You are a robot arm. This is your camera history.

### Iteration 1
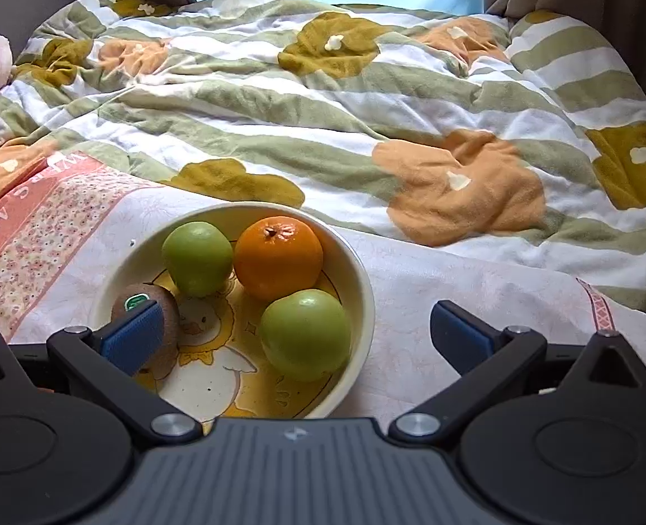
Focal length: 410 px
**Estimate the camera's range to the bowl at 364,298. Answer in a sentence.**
By my estimate, the bowl at 364,298 is 266 millimeters from the camera.

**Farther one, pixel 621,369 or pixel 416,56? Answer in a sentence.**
In terms of distance to the camera, between pixel 621,369 and pixel 416,56 the larger belongs to pixel 416,56.

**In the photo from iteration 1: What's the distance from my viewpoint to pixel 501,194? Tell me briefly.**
Pixel 501,194 has a depth from the camera of 572 millimeters.


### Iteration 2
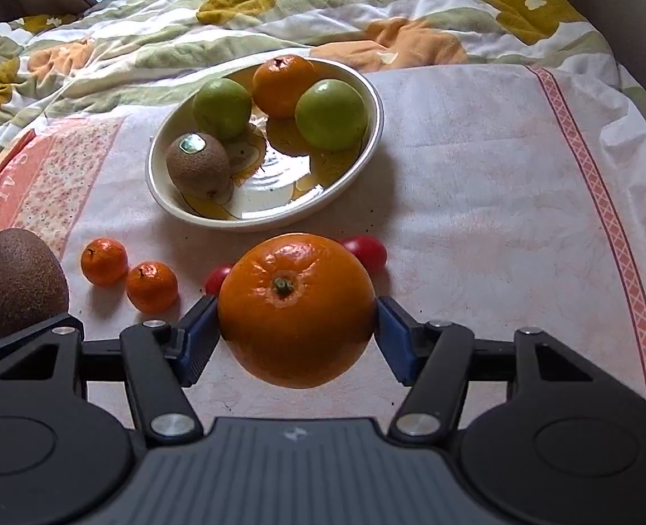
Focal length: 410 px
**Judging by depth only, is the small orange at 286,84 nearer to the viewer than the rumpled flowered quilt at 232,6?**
yes

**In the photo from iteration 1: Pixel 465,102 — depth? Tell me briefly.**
Pixel 465,102 has a depth from the camera of 689 millimeters.

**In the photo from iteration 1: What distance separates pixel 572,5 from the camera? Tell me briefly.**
Measured from the camera, pixel 572,5 is 781 millimeters away.

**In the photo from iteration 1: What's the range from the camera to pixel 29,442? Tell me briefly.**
From the lens, pixel 29,442 is about 46 millimeters away.

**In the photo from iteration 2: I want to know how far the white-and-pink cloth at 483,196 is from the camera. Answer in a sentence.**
The distance between the camera and the white-and-pink cloth at 483,196 comes out to 289 millimeters.

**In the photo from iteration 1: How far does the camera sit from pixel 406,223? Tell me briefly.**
Pixel 406,223 sits 573 millimeters from the camera.

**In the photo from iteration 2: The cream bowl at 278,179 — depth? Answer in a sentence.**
The camera sees the cream bowl at 278,179 at a depth of 323 millimeters.

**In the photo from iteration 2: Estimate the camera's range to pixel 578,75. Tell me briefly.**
Pixel 578,75 has a depth from the camera of 319 millimeters.

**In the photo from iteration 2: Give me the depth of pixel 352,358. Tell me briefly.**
The camera is separated from pixel 352,358 by 130 millimeters.

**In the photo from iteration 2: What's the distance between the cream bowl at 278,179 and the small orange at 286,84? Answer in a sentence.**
A straight line from the cream bowl at 278,179 to the small orange at 286,84 would be 82 millimeters long.

